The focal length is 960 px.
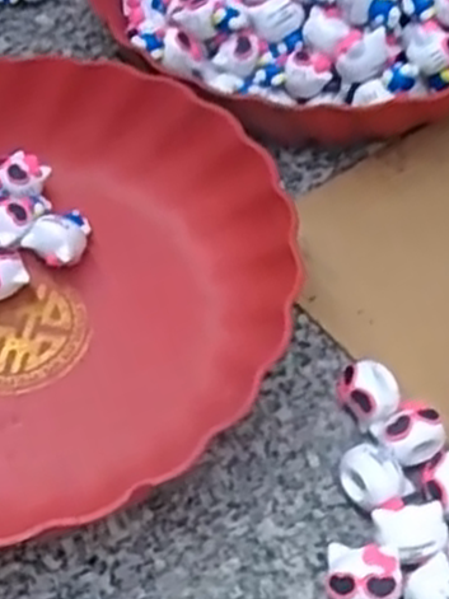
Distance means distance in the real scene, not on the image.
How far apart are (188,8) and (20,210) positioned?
5.20 inches

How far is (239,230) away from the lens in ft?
1.43

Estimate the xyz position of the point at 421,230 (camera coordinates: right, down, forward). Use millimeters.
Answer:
(92, -32, 454)

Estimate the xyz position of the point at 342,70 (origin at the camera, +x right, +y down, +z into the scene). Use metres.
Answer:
(0.054, -0.105, 0.446)

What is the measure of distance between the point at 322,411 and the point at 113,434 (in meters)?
0.09

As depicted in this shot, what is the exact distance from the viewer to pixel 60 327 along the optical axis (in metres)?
0.42

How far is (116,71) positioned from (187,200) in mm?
71

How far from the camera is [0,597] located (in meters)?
0.35

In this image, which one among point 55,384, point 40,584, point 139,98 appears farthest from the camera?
point 139,98

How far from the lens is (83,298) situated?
44.5cm

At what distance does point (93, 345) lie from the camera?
41.9 centimetres

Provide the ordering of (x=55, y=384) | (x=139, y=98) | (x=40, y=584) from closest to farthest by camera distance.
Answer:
(x=40, y=584), (x=55, y=384), (x=139, y=98)

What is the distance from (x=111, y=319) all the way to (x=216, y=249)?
0.191 ft

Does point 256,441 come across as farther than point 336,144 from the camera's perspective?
No

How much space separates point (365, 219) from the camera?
1.494 feet

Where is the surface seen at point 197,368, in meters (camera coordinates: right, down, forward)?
(-0.011, 0.029, 0.400)

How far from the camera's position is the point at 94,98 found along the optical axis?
47.4 centimetres

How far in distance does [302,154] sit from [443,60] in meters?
0.08

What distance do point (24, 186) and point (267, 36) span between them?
14.0 centimetres

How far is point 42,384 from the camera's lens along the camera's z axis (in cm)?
40.7

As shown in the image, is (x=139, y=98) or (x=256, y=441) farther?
(x=139, y=98)

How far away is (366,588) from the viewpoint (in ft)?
1.09
